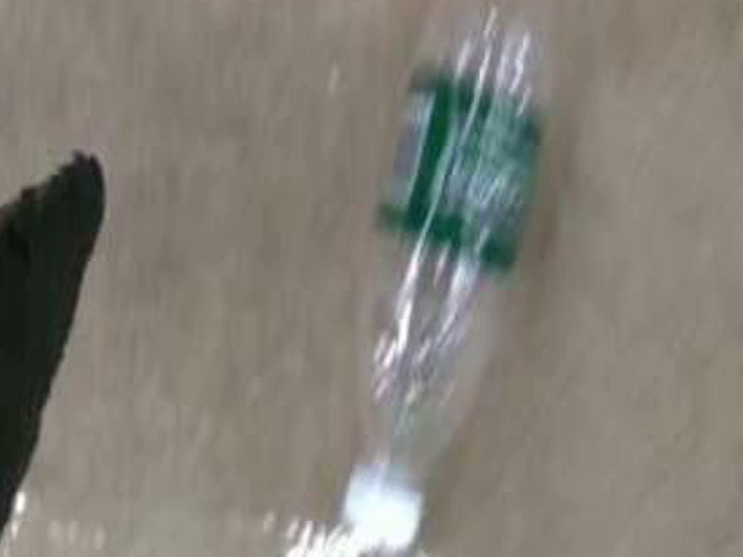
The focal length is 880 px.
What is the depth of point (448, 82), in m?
0.365
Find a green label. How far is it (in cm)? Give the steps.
Position in the image: (467, 141)
Edges: (398, 154), (530, 187)
Size in the image = sqrt((530 - 398)**2 + (187 - 154)**2) = 136 px
True size ~ 5.5 cm
Depth = focal length * true size / size in the image = 880 * 5.5 / 136 = 35.6 cm
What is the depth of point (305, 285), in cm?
43.3
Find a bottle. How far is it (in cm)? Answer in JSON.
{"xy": [457, 195], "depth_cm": 35.6}
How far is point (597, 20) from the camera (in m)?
0.418
